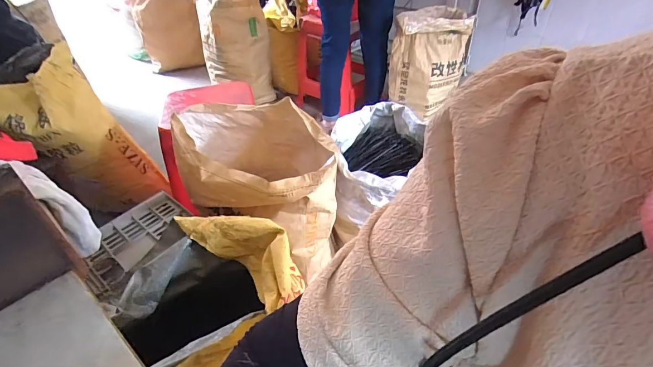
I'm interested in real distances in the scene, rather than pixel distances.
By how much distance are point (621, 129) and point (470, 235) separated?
6.6 centimetres

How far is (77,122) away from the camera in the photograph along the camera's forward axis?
3.723 ft

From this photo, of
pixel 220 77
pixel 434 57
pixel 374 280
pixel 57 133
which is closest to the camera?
pixel 374 280

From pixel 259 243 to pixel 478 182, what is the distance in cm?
51.8

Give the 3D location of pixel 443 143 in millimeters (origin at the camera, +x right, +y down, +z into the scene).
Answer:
(53, -18, 167)

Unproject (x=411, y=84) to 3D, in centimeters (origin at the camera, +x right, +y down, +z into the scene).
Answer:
(42.7, -50.2, 186.4)

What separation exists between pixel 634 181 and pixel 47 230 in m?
0.430

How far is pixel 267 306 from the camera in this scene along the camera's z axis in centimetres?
53.9

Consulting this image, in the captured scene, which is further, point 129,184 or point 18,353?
point 129,184

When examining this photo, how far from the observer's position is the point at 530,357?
0.158m

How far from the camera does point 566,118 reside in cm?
15.0

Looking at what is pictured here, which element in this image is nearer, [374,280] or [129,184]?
[374,280]

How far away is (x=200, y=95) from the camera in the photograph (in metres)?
1.214

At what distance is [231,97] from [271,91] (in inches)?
42.21

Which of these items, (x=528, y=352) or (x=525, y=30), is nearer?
(x=528, y=352)

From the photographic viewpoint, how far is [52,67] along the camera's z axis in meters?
1.082

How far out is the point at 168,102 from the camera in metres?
1.148

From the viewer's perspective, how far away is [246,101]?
125.8 cm

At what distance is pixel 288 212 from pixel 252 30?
146.0 cm

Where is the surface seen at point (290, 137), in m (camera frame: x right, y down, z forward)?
(-0.094, -0.119, 0.936)

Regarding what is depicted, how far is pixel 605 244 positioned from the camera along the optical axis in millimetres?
138

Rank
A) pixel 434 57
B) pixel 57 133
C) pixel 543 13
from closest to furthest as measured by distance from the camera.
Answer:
1. pixel 57 133
2. pixel 434 57
3. pixel 543 13
